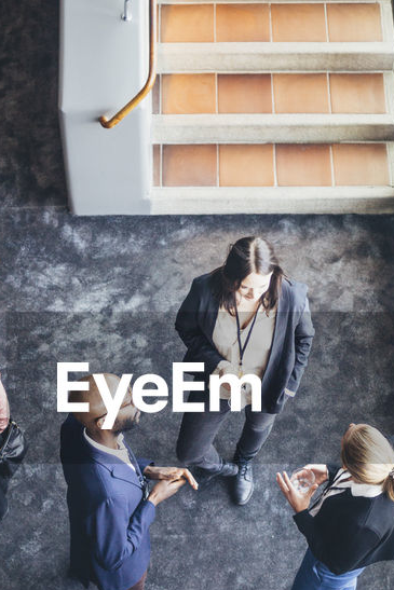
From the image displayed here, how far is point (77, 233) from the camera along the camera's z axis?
6135 millimetres

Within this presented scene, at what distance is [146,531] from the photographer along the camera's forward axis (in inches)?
168

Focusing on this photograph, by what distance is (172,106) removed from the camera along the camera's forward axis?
20.5 feet

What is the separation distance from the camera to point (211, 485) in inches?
211

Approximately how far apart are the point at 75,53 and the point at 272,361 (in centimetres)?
195

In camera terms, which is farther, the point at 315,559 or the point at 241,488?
the point at 241,488

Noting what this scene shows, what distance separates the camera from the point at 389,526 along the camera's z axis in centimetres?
402

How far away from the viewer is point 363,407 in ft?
18.4

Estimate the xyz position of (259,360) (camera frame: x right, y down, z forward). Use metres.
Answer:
(0.26, 0.28, 4.62)

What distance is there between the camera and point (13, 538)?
5161 millimetres

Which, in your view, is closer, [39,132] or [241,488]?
[241,488]

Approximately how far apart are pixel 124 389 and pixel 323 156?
8.56 feet

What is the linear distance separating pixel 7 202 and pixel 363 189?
1992 millimetres

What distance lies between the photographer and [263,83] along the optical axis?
20.9 feet

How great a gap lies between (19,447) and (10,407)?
688 millimetres

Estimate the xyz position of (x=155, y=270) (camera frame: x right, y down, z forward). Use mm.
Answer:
(-225, -132, 6021)

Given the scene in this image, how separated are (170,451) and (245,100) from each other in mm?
2095

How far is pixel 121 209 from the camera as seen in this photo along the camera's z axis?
6169mm

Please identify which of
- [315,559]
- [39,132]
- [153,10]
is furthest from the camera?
[39,132]

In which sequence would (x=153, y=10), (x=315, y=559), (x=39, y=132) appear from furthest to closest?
1. (x=39, y=132)
2. (x=153, y=10)
3. (x=315, y=559)

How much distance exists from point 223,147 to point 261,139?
0.71ft

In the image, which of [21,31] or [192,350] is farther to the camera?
[21,31]

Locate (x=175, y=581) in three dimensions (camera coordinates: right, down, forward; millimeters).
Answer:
(-100, 1346, 5066)
